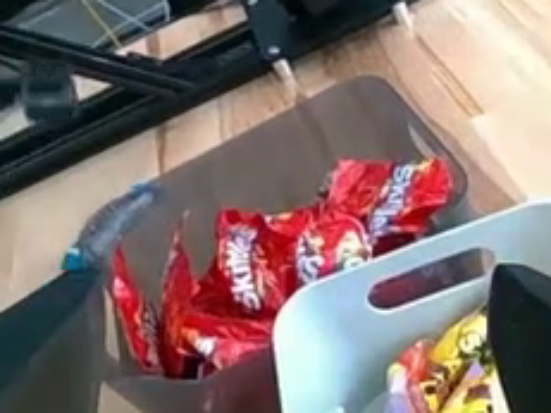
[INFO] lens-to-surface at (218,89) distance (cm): 65.4
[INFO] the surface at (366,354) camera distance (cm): 35.9
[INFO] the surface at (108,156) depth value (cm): 65.9
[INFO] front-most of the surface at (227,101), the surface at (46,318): surface at (46,318)
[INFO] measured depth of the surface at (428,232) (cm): 38.2
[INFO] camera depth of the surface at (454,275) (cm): 34.6
